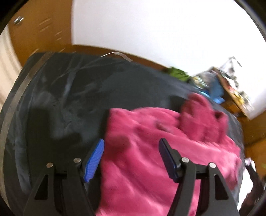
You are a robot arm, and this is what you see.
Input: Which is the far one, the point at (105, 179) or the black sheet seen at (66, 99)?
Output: the black sheet seen at (66, 99)
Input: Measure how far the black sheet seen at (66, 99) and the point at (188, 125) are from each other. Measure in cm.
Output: 27.3cm
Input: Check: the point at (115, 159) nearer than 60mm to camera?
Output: no
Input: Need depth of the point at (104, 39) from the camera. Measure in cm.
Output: 107.3cm
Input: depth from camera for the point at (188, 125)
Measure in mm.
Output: 202mm
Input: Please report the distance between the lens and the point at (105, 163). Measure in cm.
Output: 14.4cm
